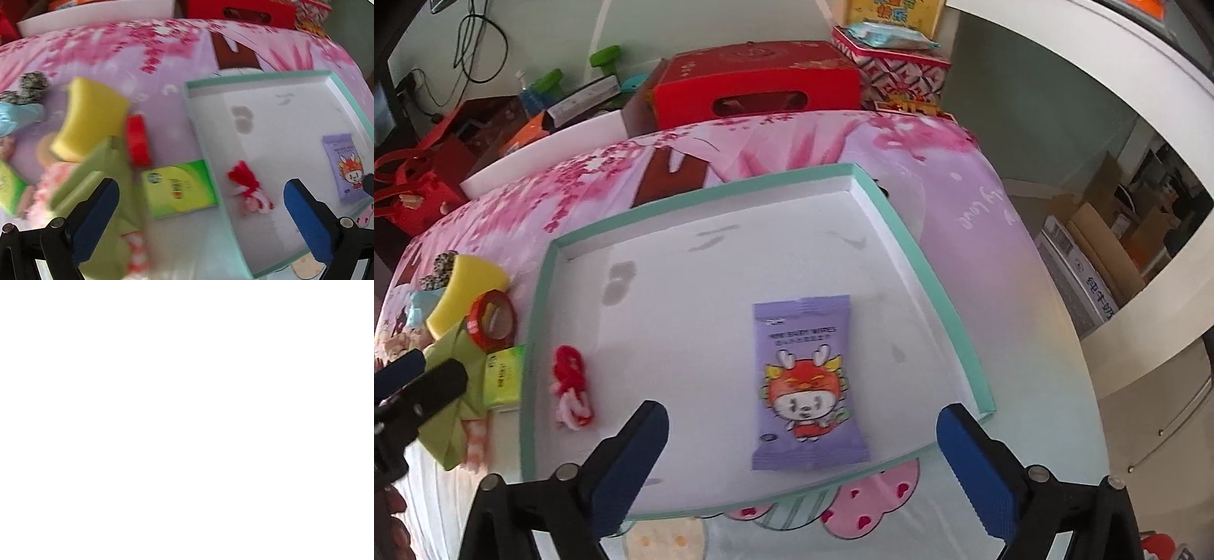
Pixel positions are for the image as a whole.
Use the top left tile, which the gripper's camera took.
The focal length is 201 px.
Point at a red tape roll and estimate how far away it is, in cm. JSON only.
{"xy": [138, 141], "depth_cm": 17.0}
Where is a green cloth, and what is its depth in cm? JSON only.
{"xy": [122, 214], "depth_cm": 15.3}
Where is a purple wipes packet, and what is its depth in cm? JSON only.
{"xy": [346, 164], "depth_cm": 22.0}
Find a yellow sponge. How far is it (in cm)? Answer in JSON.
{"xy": [90, 115], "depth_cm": 17.3}
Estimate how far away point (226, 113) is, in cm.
26.0
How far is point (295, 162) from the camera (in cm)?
23.1
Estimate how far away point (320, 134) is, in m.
0.26
